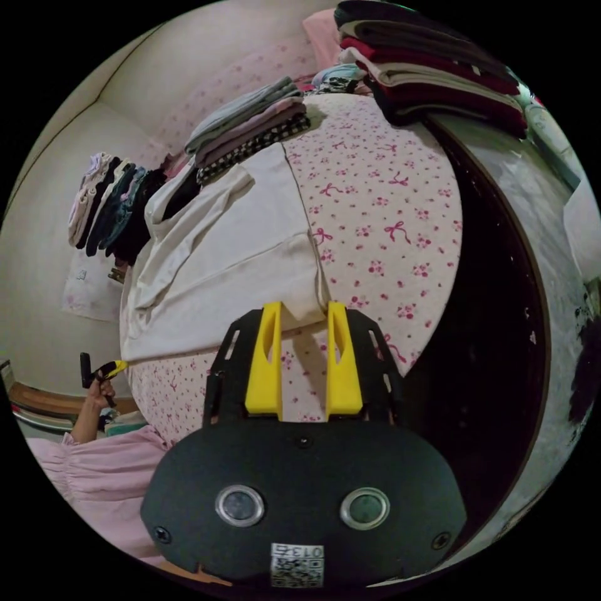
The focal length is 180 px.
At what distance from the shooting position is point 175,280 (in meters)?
0.398

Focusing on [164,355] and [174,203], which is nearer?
[164,355]

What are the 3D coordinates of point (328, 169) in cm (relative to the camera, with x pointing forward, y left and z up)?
(27.3, -5.6, 25.7)

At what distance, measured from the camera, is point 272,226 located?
11.39 inches

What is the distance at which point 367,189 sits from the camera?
0.757 ft

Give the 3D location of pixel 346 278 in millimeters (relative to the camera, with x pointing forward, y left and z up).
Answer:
(216, -60, 33)

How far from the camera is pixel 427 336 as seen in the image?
0.532ft

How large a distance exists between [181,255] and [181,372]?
0.312 meters

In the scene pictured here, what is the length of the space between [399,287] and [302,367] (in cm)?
15.1

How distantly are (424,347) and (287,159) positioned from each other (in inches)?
18.08

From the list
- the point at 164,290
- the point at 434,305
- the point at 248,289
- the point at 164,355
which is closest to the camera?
the point at 434,305

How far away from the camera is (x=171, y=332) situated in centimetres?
34.3

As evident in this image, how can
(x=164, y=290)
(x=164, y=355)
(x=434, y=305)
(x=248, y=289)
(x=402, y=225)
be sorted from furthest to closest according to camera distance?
(x=164, y=290) → (x=164, y=355) → (x=248, y=289) → (x=402, y=225) → (x=434, y=305)

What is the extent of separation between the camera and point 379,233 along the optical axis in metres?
0.210

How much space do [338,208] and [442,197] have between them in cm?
16.5

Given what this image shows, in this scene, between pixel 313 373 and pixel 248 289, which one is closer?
pixel 313 373

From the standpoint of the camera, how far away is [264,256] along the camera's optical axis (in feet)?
0.908

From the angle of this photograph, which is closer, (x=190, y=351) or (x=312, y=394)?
(x=312, y=394)

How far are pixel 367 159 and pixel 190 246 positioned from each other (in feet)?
1.530

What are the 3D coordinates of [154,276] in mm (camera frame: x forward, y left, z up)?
(496, 516, 102)

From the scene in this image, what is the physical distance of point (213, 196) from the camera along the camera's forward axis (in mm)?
420

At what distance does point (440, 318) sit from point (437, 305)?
0.015 metres

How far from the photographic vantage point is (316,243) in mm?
246
